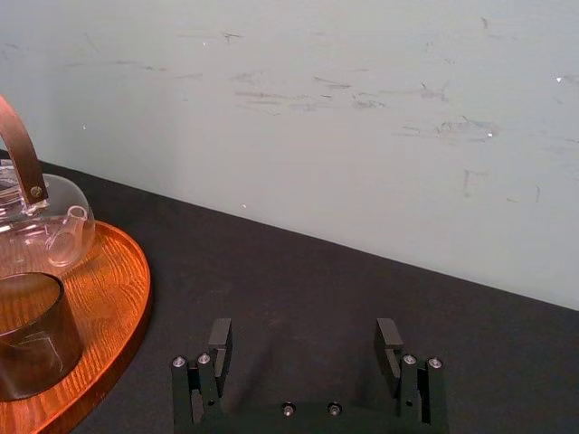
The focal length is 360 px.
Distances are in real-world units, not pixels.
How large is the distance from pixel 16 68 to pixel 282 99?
0.472m

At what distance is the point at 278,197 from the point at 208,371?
0.322m

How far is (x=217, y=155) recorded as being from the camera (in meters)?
0.469

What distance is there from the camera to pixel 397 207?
0.397 m

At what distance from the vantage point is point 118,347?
0.278 meters

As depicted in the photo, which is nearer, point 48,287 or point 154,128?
point 48,287

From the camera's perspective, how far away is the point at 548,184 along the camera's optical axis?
330mm

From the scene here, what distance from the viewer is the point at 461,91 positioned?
0.327m

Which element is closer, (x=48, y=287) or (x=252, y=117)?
(x=48, y=287)

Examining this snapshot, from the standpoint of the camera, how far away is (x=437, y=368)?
0.489ft

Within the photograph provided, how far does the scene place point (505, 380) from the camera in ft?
0.893

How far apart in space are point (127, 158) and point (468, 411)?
0.530m

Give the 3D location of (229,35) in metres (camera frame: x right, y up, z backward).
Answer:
(-0.070, 0.209, -0.396)

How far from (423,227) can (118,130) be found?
44.7 centimetres

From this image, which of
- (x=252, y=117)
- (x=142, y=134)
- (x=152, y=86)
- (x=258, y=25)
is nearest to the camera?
(x=258, y=25)

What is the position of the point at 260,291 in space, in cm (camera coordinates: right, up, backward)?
(-3.1, -6.8, -35.1)

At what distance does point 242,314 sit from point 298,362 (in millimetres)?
71

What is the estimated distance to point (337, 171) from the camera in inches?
16.10

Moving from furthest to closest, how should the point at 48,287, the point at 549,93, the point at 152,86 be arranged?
the point at 152,86 → the point at 549,93 → the point at 48,287

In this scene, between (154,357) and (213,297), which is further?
(213,297)

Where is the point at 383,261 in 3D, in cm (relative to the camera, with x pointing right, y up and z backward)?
(10.4, -4.5, -40.4)

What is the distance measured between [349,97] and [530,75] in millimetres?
159

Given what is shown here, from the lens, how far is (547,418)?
247 millimetres
